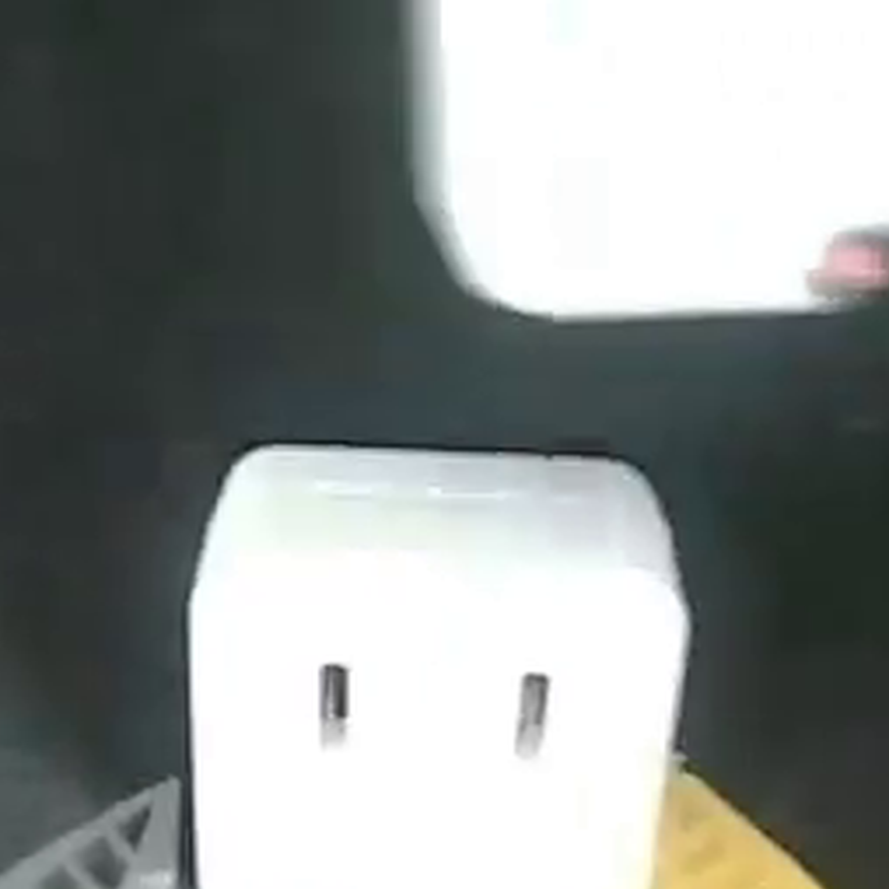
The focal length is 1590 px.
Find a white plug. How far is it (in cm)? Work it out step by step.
Position in the image: (435, 638)
Endpoints: (197, 806), (659, 806)
Size in pixels = 659 - 197 = 462 px
Physical size: about 3.0 cm
Depth = focal length * physical size / size in pixels = 1590 * 3.0 / 462 = 10.3 cm
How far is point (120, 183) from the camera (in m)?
0.101
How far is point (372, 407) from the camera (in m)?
0.108
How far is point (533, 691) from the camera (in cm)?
10.0
